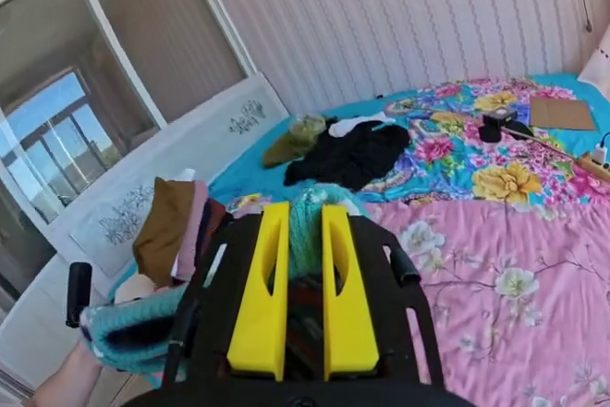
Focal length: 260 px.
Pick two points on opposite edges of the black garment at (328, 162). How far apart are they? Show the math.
True span ≈ 59.6 cm
Opposite edges: (286, 171), (406, 146)
Apparent span = sqrt((406 - 286)^2 + (171 - 146)^2) = 123 px
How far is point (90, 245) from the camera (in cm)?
116.7
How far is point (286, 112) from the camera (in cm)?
223.2
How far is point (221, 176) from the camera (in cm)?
176.8
